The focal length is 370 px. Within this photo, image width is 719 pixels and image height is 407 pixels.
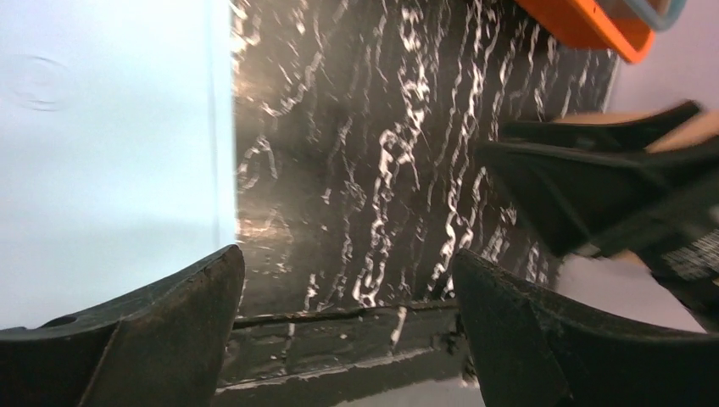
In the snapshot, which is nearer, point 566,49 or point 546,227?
point 546,227

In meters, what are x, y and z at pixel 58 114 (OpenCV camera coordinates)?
(-0.202, -0.063, 0.249)

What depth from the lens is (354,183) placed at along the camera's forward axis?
40.8cm

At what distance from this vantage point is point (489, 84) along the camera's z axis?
1.649 feet

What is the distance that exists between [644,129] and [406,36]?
0.251 metres

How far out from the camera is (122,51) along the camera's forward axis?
0.858 ft

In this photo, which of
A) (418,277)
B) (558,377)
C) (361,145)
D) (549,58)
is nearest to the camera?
(558,377)

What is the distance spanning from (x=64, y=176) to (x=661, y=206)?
363mm

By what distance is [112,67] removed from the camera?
0.260 meters

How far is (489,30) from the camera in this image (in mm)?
480

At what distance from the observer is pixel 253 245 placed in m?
0.354

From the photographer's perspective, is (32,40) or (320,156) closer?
(32,40)

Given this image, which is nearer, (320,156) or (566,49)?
(320,156)

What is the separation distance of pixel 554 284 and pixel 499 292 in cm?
78.4

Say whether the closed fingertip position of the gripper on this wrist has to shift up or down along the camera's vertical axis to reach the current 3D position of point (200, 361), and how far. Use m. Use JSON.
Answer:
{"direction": "down", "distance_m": 0.027}

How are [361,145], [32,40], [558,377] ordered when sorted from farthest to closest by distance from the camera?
[361,145], [32,40], [558,377]

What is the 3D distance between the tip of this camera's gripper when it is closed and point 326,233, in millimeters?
253

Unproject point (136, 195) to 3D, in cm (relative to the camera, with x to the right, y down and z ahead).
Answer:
(-17.1, -0.9, 28.7)

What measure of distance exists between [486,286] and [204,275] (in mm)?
84

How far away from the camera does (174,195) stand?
303 millimetres

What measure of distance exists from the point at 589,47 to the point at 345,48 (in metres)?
0.414

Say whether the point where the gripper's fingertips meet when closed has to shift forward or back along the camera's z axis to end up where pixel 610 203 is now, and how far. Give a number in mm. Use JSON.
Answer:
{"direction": "forward", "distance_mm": 38}

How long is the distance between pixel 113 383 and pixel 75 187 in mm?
255

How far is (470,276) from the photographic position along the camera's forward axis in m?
0.125

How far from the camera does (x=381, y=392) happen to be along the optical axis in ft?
1.684

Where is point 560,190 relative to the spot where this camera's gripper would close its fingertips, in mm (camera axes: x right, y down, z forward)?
(116, -27, 50)

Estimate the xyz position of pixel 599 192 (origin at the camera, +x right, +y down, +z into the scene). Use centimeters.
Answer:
(12.8, -0.8, 18.9)
